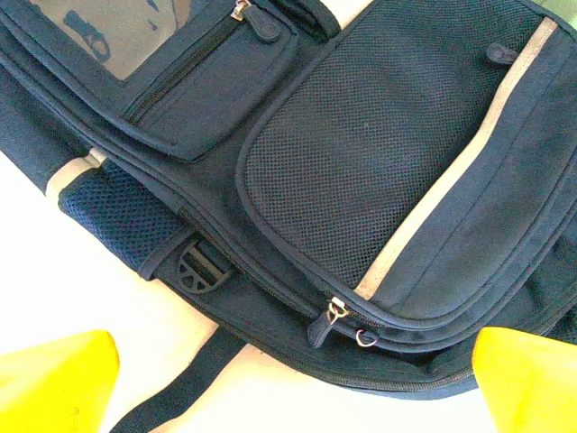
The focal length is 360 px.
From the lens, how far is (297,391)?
24.9 cm

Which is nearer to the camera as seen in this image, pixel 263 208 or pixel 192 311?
pixel 263 208

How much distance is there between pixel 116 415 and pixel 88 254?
105 mm

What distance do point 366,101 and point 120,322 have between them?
0.21 m

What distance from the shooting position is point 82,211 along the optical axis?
20.2 cm

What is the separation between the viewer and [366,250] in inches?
7.45

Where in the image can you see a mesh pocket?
(361, 153)

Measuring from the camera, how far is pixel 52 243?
238 millimetres

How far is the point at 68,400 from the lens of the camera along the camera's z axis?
7.6cm

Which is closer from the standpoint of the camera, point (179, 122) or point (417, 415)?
point (179, 122)

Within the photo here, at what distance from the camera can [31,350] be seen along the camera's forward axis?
3.11 inches

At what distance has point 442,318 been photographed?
0.19 metres

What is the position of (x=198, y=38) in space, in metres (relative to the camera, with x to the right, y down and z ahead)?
(-0.053, -0.104, 0.206)

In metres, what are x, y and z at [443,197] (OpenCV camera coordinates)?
(0.086, -0.011, 0.198)

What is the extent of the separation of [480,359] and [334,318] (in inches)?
3.90

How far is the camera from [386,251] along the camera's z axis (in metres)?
0.19

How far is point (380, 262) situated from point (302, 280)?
0.144ft
